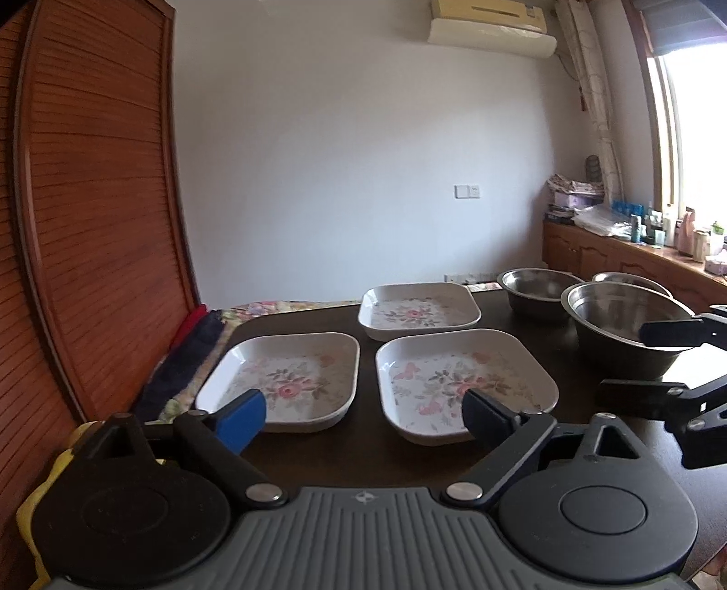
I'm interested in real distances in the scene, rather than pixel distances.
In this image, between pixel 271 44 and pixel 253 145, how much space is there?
72.3 centimetres

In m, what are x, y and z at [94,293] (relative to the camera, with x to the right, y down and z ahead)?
(-0.644, -0.015, 0.625)

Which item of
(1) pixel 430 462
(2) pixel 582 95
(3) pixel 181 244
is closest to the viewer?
(1) pixel 430 462

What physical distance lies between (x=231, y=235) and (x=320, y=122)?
919 millimetres

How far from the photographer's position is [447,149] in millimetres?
1909

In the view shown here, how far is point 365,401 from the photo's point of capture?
273 mm

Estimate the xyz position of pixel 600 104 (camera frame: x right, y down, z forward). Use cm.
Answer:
(140.1, -116.7, 142.3)

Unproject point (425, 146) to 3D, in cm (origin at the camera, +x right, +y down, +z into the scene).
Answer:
(37.1, -90.9, 190.8)

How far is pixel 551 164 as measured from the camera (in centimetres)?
188.9

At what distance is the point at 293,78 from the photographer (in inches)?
70.04

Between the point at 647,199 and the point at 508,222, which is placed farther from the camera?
the point at 508,222

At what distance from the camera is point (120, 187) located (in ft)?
2.435

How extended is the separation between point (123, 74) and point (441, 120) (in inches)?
68.01

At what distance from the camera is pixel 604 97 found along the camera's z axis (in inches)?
55.09

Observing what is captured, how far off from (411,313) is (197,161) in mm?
2115

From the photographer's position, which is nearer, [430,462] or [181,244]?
[430,462]

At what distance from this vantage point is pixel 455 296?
44.4cm

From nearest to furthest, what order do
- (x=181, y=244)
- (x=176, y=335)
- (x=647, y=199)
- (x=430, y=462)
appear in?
(x=430, y=462), (x=176, y=335), (x=181, y=244), (x=647, y=199)

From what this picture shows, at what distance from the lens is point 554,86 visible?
170.9 centimetres

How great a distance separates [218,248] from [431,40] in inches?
76.01

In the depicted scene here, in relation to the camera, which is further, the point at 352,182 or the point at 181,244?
the point at 352,182

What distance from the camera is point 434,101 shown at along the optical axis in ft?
5.949

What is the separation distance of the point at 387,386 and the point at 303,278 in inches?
76.78
